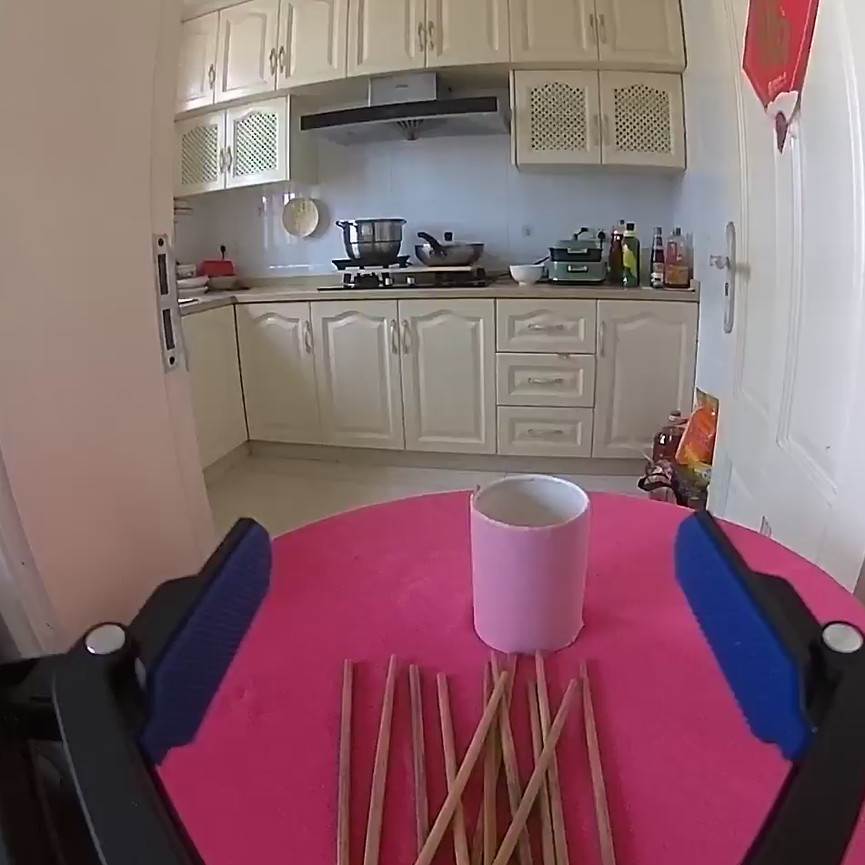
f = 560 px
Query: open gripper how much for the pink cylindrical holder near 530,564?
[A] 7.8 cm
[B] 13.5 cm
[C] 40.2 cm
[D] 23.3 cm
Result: A
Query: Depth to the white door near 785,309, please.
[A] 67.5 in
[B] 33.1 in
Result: B
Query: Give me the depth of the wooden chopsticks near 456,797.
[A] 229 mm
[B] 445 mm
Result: A
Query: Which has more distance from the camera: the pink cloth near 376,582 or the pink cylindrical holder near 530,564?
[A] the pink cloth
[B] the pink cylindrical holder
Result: A
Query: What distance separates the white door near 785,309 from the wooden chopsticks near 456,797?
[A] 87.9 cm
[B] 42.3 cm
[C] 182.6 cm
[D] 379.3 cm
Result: A
